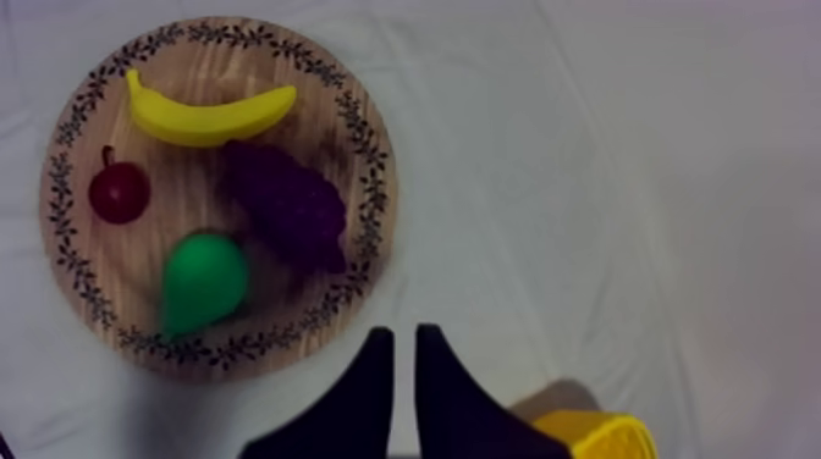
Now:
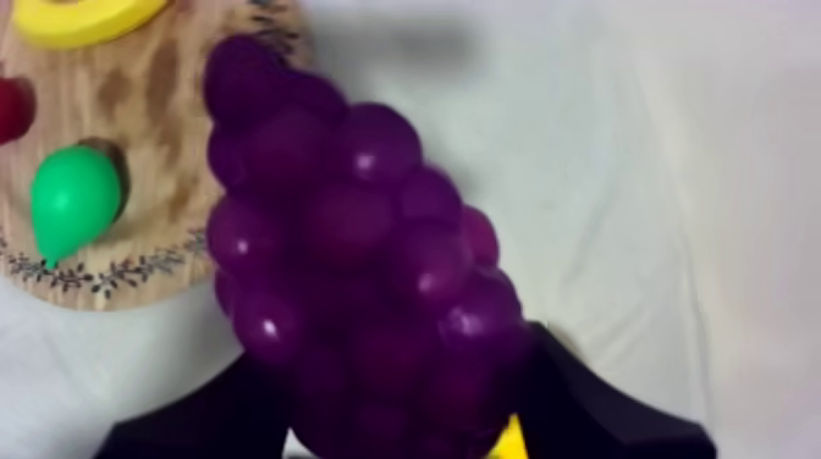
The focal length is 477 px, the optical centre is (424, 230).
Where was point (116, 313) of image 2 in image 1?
[234, 382]
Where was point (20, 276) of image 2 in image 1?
[131, 348]
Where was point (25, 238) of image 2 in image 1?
[138, 313]
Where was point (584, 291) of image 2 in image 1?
[594, 347]
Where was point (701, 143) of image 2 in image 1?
[672, 226]
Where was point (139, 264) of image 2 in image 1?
[258, 339]
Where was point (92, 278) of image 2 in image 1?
[209, 352]
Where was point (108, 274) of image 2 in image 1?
[226, 348]
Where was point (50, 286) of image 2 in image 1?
[164, 358]
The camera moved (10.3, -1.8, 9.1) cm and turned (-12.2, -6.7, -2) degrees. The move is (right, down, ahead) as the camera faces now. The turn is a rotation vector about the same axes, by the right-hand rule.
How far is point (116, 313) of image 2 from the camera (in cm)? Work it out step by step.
Match in image 1: (234, 382)
Lens distortion: too large to triangulate
Estimated depth ~ 28.4 cm
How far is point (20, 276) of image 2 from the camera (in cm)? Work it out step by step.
Match in image 1: (131, 348)
Lens distortion: too large to triangulate
Estimated depth ~ 25.0 cm
